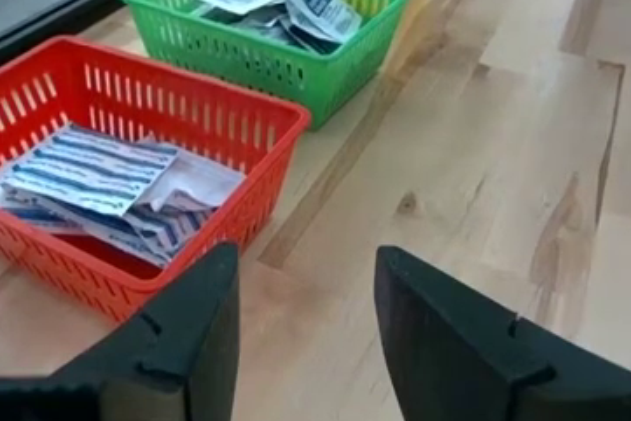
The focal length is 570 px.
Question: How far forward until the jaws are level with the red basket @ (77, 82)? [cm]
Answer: 20.6 cm

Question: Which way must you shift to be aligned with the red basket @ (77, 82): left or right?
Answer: left

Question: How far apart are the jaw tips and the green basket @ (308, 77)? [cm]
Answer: 20.7 cm

